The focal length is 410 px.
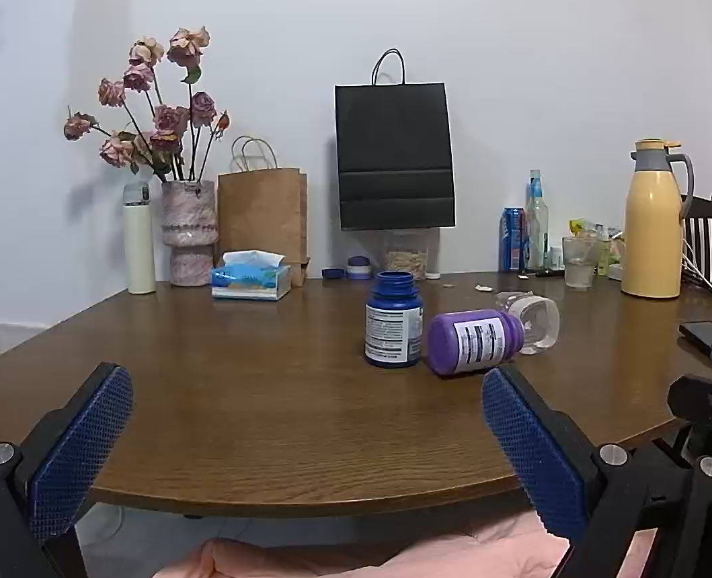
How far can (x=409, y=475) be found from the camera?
0.861 feet

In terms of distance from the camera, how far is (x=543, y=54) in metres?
0.966

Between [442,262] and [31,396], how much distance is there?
93.6cm

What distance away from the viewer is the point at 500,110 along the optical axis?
0.986 meters

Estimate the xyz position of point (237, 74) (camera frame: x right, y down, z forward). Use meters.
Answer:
(-0.284, -0.526, 0.892)

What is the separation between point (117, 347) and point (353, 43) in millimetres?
877

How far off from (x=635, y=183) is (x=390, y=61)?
655mm

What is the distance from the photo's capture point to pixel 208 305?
71.4cm

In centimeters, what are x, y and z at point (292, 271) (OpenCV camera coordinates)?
(-13.8, -3.7, 89.9)

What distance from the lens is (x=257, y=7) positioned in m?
0.858

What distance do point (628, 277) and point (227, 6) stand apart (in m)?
1.145

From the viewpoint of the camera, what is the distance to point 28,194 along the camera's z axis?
2.877ft

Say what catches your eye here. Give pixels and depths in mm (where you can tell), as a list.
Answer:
- blue bottle (394, 320): 435 mm
- clear cup (536, 322)
- tissue box (250, 277): 752 mm
- purple bottle (474, 341): 402 mm

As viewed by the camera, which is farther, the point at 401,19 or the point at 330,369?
the point at 401,19

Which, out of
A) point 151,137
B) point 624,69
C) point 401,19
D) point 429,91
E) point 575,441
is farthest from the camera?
point 624,69

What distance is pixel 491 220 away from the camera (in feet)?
3.428

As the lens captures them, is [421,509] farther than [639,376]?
No

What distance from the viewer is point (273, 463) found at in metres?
0.274
